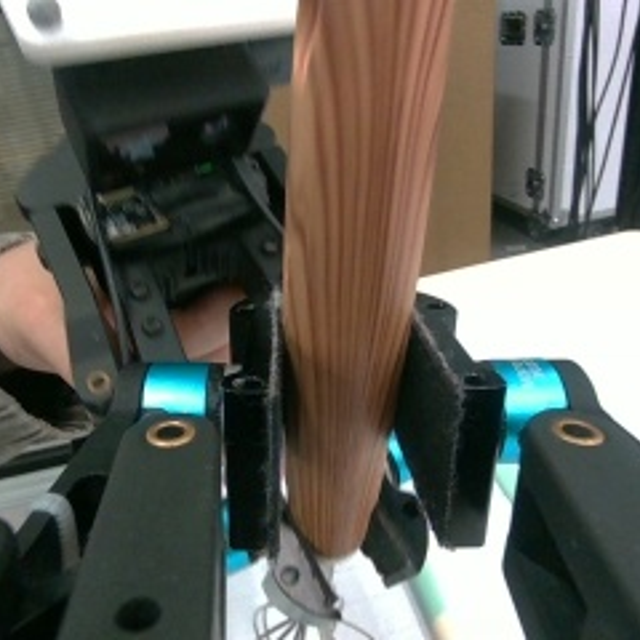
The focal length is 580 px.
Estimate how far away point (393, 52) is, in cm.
6.5
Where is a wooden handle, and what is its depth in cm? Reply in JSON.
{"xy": [369, 44], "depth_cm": 6.5}
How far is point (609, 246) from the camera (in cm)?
58.5
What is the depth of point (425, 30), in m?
0.07
